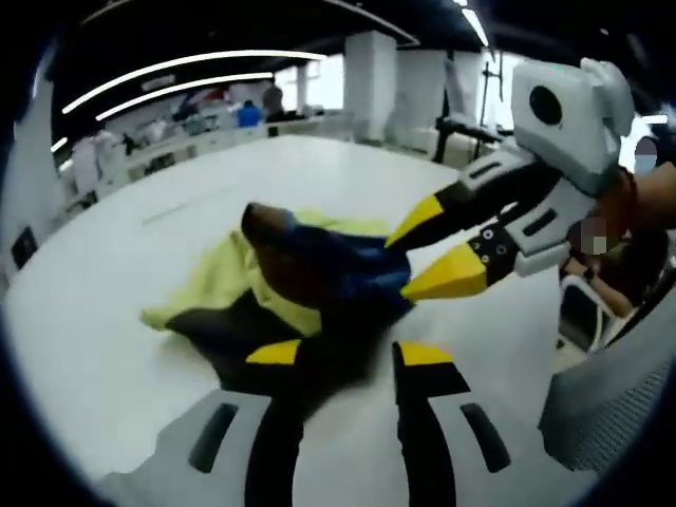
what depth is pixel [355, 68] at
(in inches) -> Approximately 129.5 in.
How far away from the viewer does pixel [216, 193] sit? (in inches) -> Approximately 15.4 in.
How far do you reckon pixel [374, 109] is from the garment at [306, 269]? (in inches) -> Approximately 167.8 in.
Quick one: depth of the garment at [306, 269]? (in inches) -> Approximately 4.4 in.
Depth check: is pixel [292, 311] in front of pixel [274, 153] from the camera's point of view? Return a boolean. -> True
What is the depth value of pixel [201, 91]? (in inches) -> Approximately 146.5 in.
